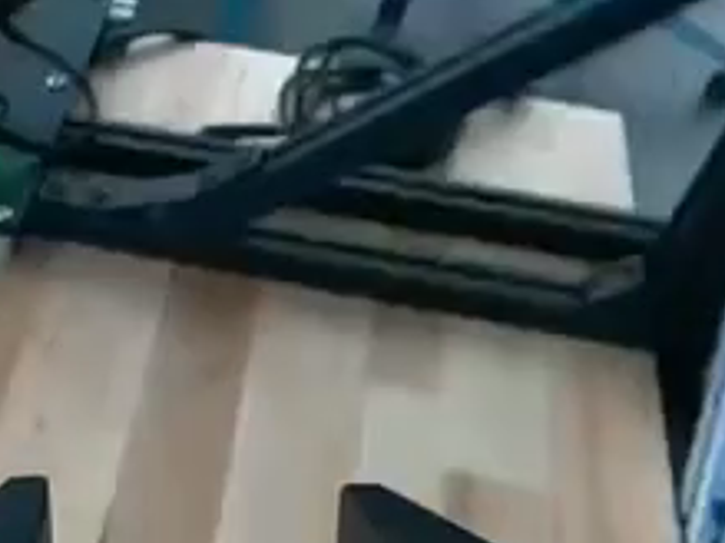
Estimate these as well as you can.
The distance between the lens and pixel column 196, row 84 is 0.631 m.
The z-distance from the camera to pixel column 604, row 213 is 0.580 m.
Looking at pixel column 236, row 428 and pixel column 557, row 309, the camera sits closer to pixel column 236, row 428.
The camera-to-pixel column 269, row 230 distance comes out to 0.528 m.
